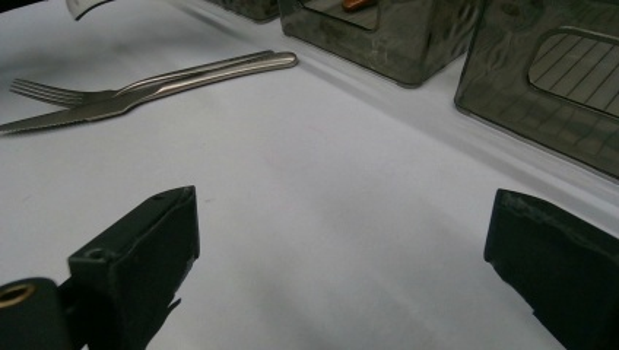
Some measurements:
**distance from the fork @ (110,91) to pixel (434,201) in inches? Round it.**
around 10 in

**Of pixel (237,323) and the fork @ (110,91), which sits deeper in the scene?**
the fork @ (110,91)

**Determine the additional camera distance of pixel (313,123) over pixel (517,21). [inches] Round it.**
around 2 in

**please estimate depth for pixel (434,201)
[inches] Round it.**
around 6 in

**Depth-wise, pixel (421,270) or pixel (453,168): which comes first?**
pixel (421,270)

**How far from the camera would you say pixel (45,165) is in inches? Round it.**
around 8 in

